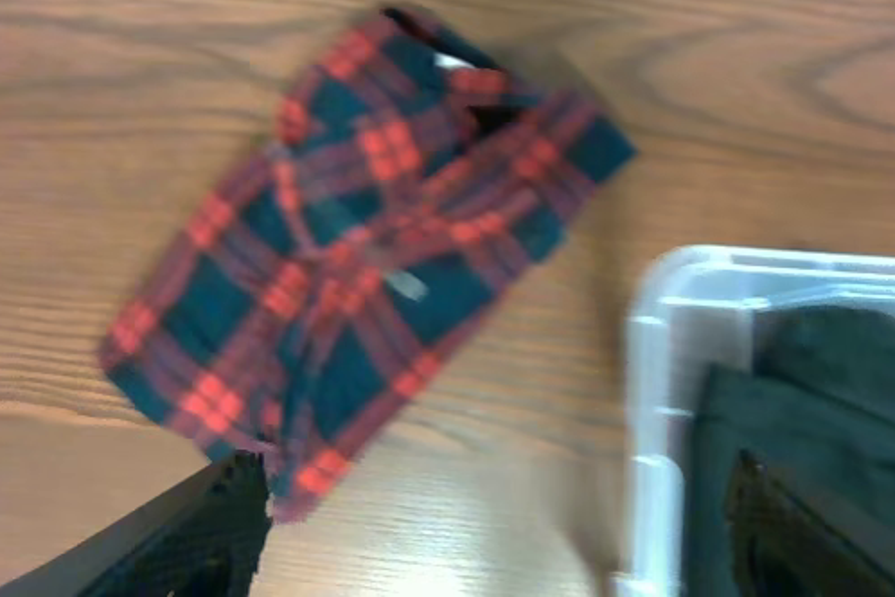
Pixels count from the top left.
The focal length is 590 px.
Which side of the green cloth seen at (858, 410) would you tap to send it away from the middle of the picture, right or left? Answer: left
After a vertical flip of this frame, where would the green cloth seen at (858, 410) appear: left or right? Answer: right
